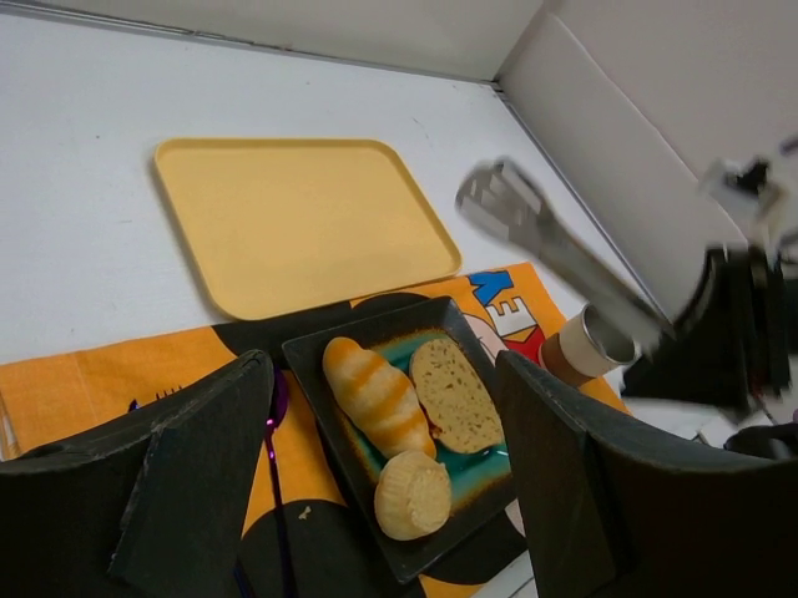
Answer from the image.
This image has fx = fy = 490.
As seen in the photo, which lies farther from the camera: the small round bun at (412, 495) or the rough oval brownish slice at (455, 394)?
=> The rough oval brownish slice
How long is the rough oval brownish slice at (455, 394) in reality? Use millimeters.
=> About 113 mm
distance the long ridged croissant-like roll at (375, 394) and the flat yellow plastic tray at (301, 218)
Use millimeters.
=> About 223 mm
